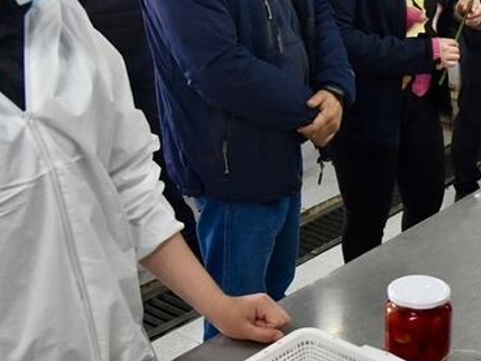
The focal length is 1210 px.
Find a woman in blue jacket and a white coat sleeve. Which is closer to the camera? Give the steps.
Woman in blue jacket: pixel (390, 29), depth ≈ 285.9 cm
White coat sleeve: pixel (137, 163), depth ≈ 172.0 cm
Depths: 172.0 < 285.9
Answer: white coat sleeve
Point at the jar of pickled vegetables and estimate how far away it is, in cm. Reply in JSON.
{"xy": [420, 321], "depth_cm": 160.2}
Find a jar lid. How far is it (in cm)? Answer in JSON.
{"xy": [419, 292], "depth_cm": 159.7}
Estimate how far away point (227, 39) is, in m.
2.22
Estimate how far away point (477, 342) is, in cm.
172.2
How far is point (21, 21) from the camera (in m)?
1.58
